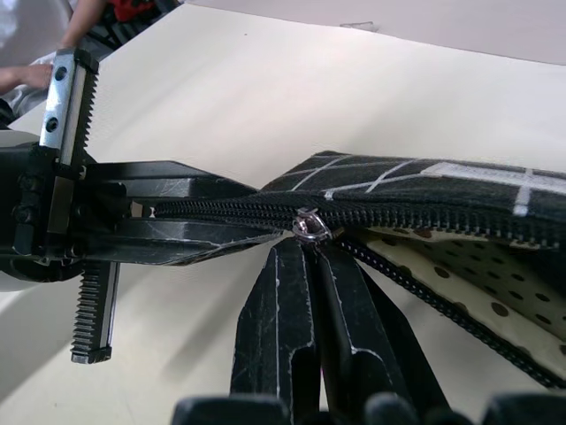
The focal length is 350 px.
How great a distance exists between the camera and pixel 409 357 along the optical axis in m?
0.061

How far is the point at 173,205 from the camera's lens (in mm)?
125

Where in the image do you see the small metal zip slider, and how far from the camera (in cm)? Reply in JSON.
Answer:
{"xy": [310, 226], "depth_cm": 9.1}

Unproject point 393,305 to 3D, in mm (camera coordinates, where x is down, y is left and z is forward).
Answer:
(19, -23, 71)

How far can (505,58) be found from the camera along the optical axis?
21.9cm

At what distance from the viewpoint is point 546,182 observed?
0.076m

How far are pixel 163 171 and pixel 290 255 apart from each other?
2.71 inches

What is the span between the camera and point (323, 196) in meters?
0.094

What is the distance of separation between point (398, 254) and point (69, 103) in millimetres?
119

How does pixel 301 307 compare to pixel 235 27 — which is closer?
pixel 301 307

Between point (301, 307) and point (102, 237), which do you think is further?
point (102, 237)

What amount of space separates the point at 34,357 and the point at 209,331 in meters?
0.124

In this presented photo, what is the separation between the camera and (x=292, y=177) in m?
0.116

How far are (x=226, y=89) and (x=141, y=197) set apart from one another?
218 millimetres

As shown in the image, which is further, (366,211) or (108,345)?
(108,345)

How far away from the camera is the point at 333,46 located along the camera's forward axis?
296mm

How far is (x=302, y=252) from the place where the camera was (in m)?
0.083

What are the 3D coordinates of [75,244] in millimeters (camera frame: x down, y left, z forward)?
(11, 71, 121)
